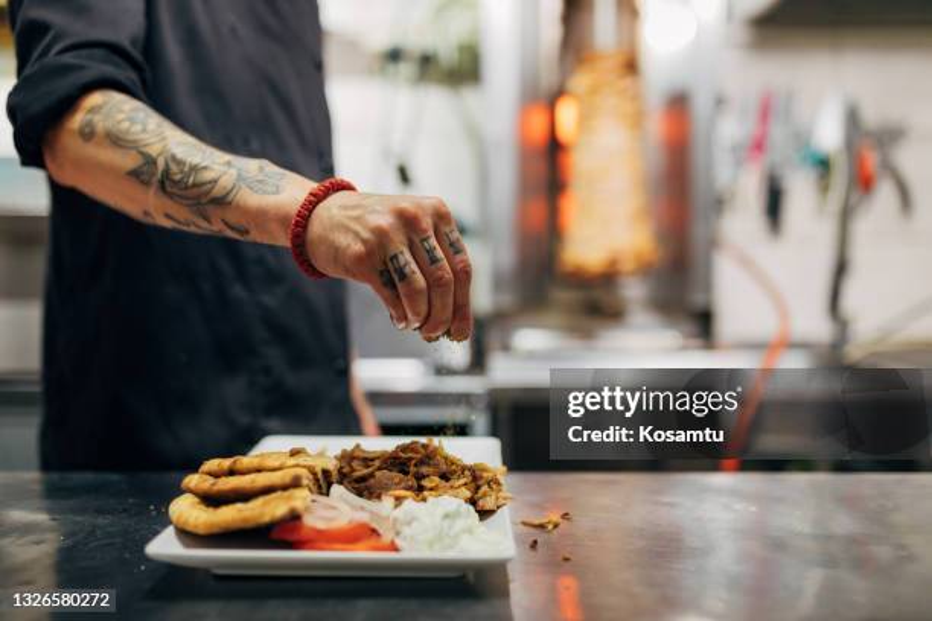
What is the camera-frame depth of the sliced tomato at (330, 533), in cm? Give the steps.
Edges: (270, 531), (376, 531)
Real span across the line of sight: about 8.8 cm
Apparent span = 376 - 270 = 106 px
Focal length: about 850 px
Depth = focal length * real span / apparent span = 850 * 8.8 / 106 = 70.6 cm
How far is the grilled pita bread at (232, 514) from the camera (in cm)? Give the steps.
Edges: (167, 514), (307, 507)
Real span across the line of sight: about 11.4 cm
Apparent span = sqrt((307 - 167)^2 + (514 - 507)^2) = 140 px
Depth = focal length * real span / apparent span = 850 * 11.4 / 140 = 69.2 cm
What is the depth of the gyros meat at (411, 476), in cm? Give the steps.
Edges: (336, 461), (504, 483)
Real span across the line of sight: about 17.4 cm
Apparent span = sqrt((504 - 336)^2 + (483 - 461)^2) = 169 px
Depth = focal length * real span / apparent span = 850 * 17.4 / 169 = 87.5 cm
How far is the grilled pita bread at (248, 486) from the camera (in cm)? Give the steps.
Edges: (181, 489), (315, 482)
Real span across the line of sight: about 11.3 cm
Apparent span = sqrt((315 - 181)^2 + (489 - 482)^2) = 134 px
Depth = focal length * real span / apparent span = 850 * 11.3 / 134 = 71.7 cm
